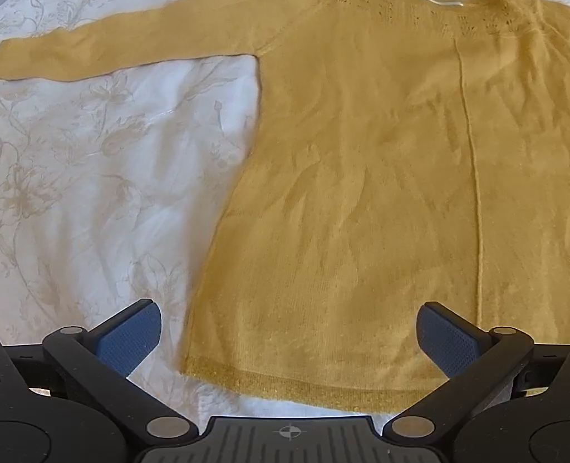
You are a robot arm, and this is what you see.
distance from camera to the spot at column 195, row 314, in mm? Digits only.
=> 307
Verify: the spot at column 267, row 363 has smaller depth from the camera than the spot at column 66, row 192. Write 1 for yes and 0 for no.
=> 1
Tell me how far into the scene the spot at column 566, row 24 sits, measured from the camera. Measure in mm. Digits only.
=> 396
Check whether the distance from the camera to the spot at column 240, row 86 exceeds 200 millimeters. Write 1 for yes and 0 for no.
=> 1
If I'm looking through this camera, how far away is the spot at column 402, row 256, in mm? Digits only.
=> 311
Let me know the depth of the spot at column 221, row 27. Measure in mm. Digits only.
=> 443
